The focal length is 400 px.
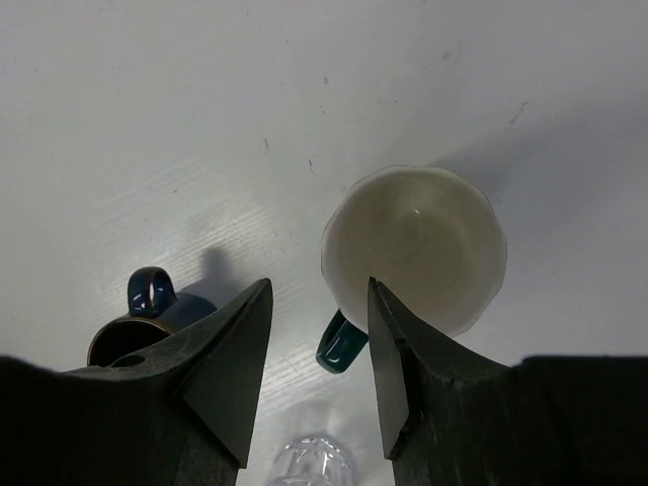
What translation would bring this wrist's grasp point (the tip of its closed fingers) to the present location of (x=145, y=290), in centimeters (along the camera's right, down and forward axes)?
(-10.7, 1.1, 8.9)

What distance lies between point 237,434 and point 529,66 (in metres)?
0.29

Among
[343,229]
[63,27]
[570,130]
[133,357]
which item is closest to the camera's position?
[133,357]

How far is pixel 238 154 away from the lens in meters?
0.29

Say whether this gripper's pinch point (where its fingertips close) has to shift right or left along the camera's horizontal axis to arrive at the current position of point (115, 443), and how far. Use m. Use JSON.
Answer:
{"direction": "left", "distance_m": 0.023}

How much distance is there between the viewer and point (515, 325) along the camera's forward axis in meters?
0.29

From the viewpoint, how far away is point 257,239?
0.983 ft

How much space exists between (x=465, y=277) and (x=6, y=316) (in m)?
0.36

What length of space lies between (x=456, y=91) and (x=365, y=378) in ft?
0.72

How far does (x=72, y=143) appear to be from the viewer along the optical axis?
11.95 inches

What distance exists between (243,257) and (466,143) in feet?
0.60

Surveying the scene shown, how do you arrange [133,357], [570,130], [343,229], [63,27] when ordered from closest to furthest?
[133,357]
[343,229]
[570,130]
[63,27]

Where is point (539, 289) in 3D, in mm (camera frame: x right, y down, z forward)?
(150, 35, 287)

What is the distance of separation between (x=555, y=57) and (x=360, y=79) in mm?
134

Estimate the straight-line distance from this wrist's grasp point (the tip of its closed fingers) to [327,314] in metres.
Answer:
0.16

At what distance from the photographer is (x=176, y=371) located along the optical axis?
0.07m

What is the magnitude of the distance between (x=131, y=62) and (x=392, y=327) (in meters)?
0.30

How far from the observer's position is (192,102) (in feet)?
0.96

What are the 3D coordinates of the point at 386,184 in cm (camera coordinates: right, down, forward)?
(2.5, -2.6, 18.6)

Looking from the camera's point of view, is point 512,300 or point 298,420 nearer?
point 512,300

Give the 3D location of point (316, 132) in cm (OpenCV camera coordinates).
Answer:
(-1.2, -7.9, 28.9)

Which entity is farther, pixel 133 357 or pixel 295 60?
pixel 295 60

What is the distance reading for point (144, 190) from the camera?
0.30 metres

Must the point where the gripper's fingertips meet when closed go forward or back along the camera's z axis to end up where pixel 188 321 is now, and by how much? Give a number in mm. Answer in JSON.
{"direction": "forward", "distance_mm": 101}

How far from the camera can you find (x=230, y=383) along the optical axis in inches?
3.66

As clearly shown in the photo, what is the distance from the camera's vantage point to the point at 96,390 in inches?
1.71

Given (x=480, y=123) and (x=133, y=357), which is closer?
(x=133, y=357)
